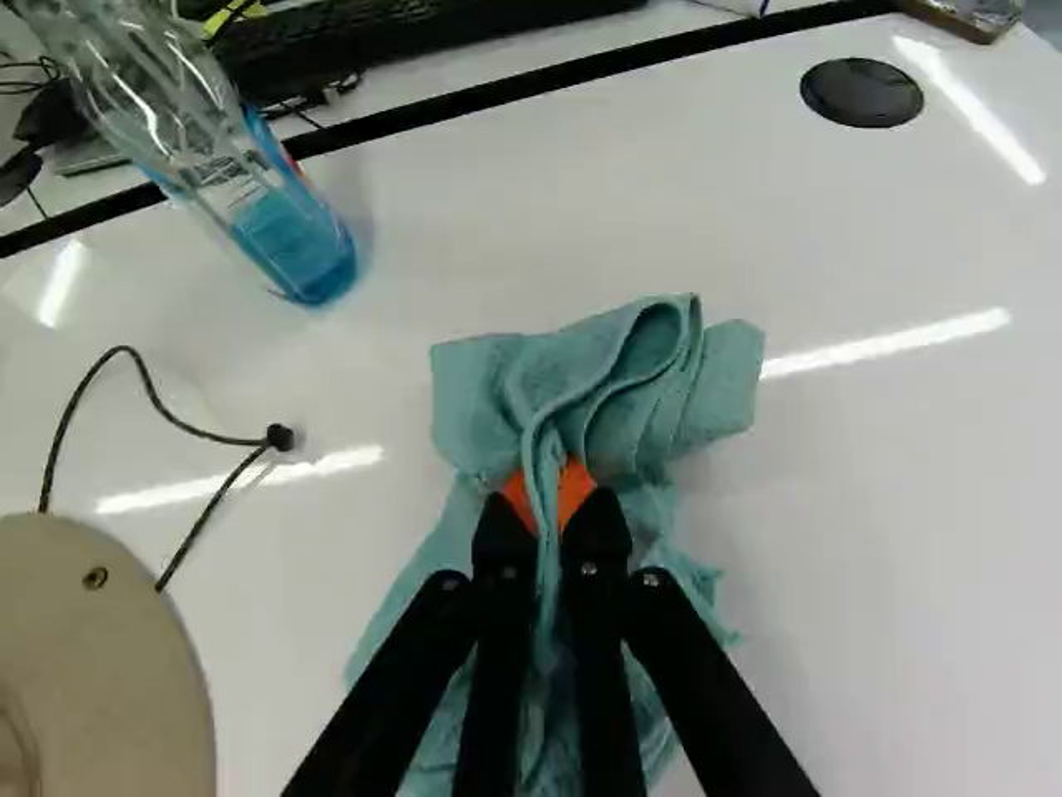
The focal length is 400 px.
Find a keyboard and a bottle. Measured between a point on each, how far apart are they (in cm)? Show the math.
Keyboard: at (286, 53), depth ≈ 36.2 cm
Bottle: at (153, 90), depth ≈ 16.6 cm
Gap across the image ≈ 20.8 cm
Depth gap = 36.2 - 16.6 = 19.6 cm
Distance = √(gap across the image² + depth gap²) = √(20.8² + 19.6²) = 28.6 cm
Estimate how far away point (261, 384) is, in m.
0.26
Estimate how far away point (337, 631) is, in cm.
19.9
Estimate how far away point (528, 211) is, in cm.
29.5
